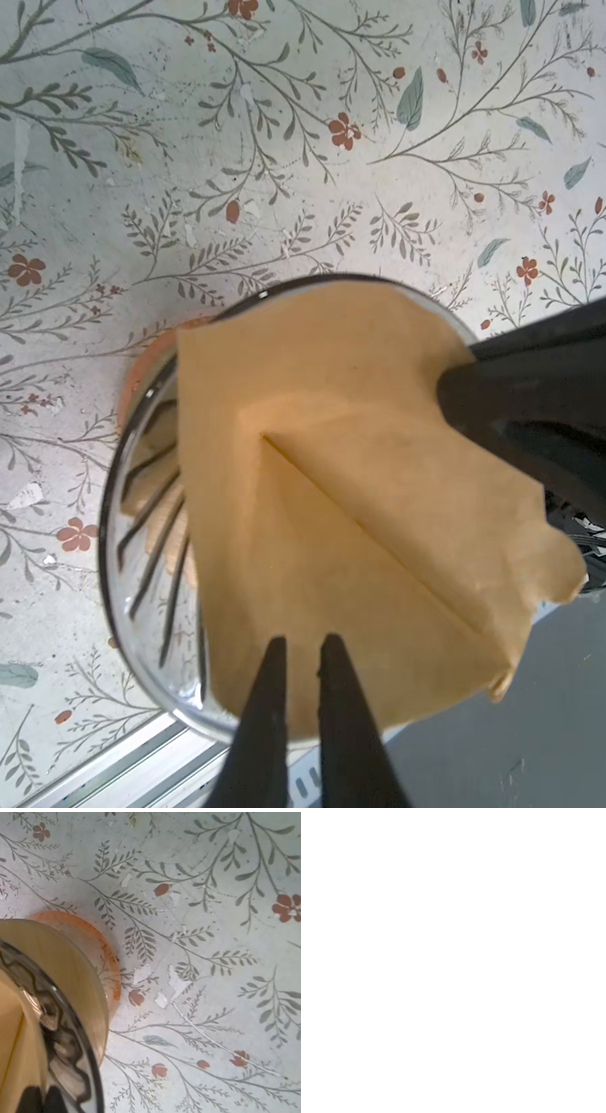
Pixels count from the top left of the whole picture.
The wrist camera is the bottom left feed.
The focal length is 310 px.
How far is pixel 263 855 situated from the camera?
23.8 centimetres

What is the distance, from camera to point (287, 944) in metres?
0.25

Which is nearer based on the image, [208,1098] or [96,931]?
[96,931]

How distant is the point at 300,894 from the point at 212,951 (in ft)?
0.21

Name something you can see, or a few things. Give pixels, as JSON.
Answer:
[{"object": "wood collar", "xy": [78, 962]}]

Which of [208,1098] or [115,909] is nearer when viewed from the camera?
[115,909]

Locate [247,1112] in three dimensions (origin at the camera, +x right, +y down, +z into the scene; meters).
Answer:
(0.064, 0.101, 0.278)

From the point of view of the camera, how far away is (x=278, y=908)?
9.68 inches

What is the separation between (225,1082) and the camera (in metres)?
0.27

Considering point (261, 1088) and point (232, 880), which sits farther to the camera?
point (261, 1088)

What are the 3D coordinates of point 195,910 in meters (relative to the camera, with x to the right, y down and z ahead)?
(0.029, -0.036, 0.245)

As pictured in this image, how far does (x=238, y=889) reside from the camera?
0.796 ft

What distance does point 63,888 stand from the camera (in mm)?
238

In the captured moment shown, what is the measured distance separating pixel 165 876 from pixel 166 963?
0.197 ft

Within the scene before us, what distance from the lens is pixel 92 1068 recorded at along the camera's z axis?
10.3 centimetres

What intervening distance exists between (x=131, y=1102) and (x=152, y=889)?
163 millimetres

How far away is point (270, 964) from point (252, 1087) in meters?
0.09

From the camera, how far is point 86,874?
0.24 metres
